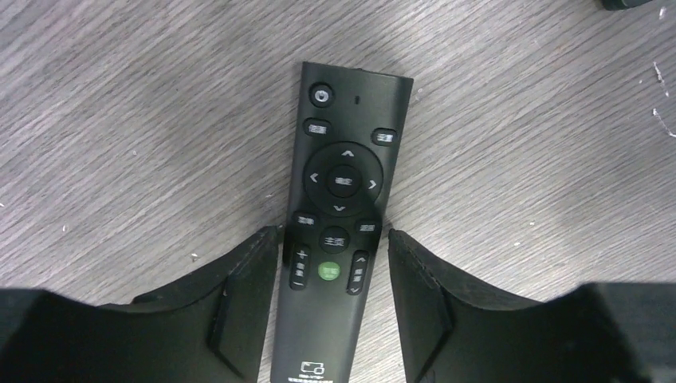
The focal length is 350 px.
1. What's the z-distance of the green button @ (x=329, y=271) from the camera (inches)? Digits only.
5.5
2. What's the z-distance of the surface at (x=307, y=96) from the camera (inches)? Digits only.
4.6
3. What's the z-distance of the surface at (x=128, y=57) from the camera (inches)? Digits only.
4.8
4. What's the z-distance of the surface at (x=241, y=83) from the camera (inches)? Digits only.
5.0
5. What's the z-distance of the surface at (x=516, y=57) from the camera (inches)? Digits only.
5.1
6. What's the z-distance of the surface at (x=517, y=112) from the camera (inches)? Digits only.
5.4
